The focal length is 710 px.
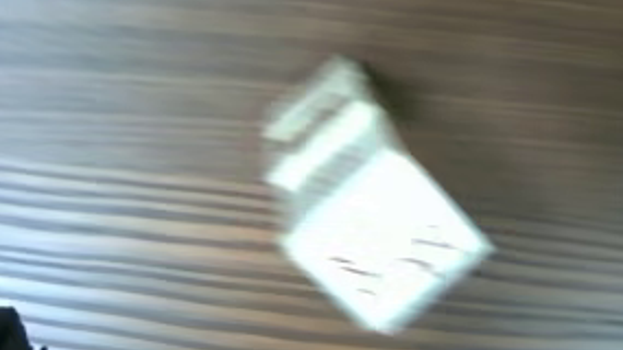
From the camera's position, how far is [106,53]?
22.2 centimetres

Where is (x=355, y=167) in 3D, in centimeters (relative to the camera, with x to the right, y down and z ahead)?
(0.9, -0.2, 14.5)

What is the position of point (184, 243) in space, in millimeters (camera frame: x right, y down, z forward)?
(-41, 22, 244)

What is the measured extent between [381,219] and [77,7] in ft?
0.415

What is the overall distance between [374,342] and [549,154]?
0.297 ft

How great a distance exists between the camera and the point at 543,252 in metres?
0.249

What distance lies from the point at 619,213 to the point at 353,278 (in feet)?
0.458

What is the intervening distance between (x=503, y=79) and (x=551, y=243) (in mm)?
63

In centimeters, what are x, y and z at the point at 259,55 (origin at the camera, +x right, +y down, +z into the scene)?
(-1.6, -3.8, 22.4)

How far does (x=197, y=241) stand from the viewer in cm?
24.4

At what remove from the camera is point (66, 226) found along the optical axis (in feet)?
0.788

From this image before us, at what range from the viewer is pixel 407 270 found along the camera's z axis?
0.149 meters

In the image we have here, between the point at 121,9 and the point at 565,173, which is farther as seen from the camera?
the point at 565,173

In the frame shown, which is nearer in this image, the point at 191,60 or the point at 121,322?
the point at 191,60

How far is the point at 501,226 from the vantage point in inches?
9.67

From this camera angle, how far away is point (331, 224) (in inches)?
5.71

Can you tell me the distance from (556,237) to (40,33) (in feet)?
0.600

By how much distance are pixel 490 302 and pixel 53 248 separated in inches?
5.89

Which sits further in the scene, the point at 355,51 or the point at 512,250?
the point at 512,250

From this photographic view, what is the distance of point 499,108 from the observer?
232mm

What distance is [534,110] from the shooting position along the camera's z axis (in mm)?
232
